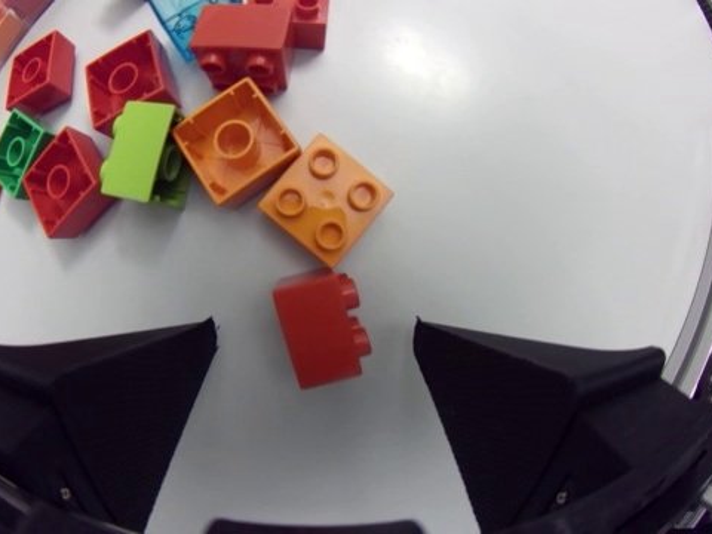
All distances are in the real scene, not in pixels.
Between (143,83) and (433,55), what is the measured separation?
120mm

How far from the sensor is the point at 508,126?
0.130 metres

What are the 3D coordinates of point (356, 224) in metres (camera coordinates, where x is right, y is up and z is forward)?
(0.000, 0.013, 0.106)

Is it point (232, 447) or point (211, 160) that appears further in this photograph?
point (232, 447)

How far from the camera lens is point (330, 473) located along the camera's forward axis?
0.435 ft

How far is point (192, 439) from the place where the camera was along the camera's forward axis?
0.122m

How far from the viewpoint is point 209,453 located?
0.407 feet

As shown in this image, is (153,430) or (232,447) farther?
(232,447)

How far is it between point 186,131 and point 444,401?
0.116 m

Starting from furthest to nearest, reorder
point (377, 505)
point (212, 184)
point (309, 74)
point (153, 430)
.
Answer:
point (377, 505)
point (309, 74)
point (212, 184)
point (153, 430)

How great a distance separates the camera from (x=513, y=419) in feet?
0.183

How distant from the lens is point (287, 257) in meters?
0.121

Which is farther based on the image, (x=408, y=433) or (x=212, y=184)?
(x=408, y=433)

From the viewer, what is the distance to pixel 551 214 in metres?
0.137

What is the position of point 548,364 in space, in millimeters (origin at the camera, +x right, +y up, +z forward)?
(34, -17, 50)

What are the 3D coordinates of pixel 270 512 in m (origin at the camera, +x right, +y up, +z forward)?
(-0.037, -0.124, 0.131)

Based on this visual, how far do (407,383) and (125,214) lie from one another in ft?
0.441

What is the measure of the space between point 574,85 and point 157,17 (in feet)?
0.652

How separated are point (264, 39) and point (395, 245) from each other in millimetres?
86

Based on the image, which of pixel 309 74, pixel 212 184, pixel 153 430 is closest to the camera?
pixel 153 430

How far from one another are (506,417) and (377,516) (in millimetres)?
129

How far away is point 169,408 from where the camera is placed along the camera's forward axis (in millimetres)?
74

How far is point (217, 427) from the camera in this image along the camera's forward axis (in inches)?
4.87
